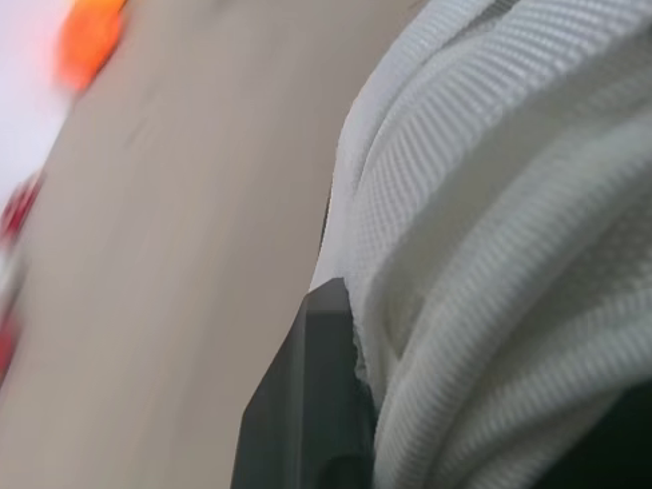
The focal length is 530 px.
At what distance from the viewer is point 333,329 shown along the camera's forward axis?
6.6cm

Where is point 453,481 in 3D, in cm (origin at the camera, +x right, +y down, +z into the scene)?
(1.4, 2.7, 5.8)

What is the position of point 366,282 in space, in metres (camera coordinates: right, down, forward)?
(0.005, 0.005, 0.064)

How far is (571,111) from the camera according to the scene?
0.057 metres

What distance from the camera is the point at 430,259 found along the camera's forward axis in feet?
0.199

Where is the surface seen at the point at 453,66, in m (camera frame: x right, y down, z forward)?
(0.015, -0.021, 0.064)

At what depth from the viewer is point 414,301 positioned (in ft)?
0.206

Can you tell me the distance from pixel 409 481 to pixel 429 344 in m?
0.015

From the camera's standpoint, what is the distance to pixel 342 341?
65 millimetres

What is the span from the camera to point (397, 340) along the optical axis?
0.065 meters

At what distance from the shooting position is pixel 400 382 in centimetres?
6.0

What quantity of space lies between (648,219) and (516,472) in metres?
0.030

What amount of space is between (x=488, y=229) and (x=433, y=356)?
15 mm

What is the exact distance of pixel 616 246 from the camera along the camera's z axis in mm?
54

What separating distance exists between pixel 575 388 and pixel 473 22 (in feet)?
0.160

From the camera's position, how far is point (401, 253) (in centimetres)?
6.1

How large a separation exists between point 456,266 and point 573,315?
0.013 metres

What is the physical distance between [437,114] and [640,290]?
29mm
